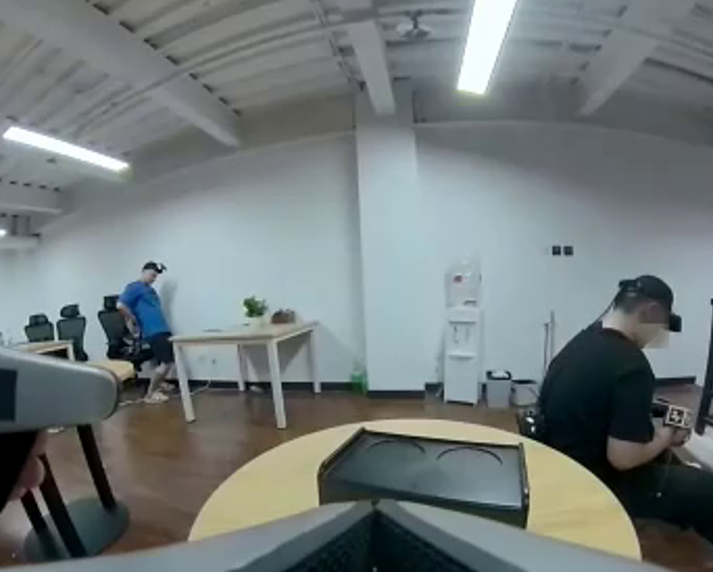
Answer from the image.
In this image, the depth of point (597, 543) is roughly 0.7 ft.
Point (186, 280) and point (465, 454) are 12.3 ft apart.
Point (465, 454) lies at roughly 1.1 ft from the camera.
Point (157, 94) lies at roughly 7.2 ft from the camera.
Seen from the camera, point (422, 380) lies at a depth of 8.9 ft.
